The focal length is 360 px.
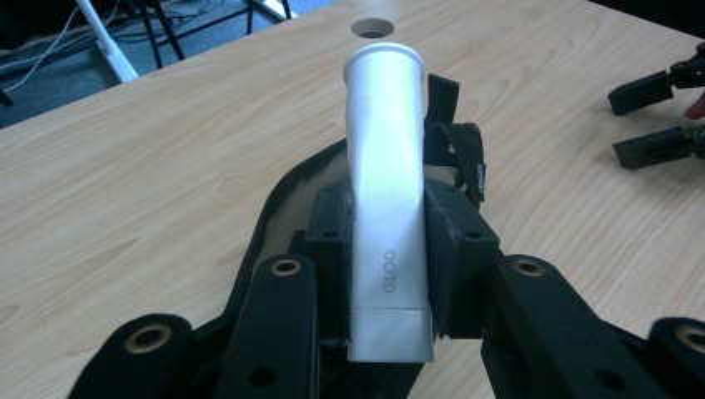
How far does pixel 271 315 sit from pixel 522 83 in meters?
0.36

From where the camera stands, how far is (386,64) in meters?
0.13

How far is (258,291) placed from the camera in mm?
66

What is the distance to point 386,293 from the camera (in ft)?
0.30

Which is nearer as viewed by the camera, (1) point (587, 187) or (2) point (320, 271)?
(2) point (320, 271)

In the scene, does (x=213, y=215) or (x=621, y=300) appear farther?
(x=213, y=215)

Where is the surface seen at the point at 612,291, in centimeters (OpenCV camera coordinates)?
(15.5, 5.5, 21.4)

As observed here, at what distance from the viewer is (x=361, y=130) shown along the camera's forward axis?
0.374 ft

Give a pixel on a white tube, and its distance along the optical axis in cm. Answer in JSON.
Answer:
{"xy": [384, 192], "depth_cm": 10.2}

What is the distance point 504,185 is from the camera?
0.27m

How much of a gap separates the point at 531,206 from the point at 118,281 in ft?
0.91

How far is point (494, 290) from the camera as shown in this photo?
0.239ft

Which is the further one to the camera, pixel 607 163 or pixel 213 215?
pixel 607 163

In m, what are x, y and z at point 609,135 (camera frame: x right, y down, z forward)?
(0.213, -0.054, 0.297)

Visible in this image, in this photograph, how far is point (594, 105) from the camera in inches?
12.69

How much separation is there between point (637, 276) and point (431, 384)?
146 mm

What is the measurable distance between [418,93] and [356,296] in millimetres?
74

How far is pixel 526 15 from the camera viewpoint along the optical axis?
42.8 centimetres
